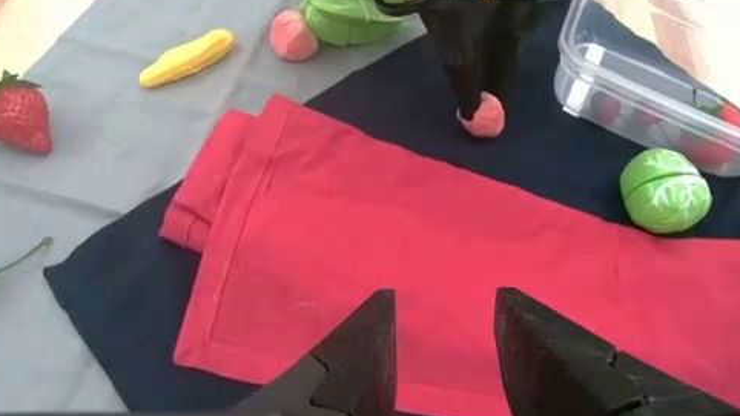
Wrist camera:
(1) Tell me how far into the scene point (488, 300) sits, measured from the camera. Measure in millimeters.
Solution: 255 millimeters.
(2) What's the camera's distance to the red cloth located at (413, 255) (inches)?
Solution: The red cloth located at (413, 255) sits about 10.3 inches away.
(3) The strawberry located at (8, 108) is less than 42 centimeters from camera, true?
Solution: Yes.
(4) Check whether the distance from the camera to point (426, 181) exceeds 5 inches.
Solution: Yes.
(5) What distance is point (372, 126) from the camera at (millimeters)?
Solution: I'd estimate 310 millimeters.
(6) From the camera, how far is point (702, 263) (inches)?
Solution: It's 10.5 inches away.
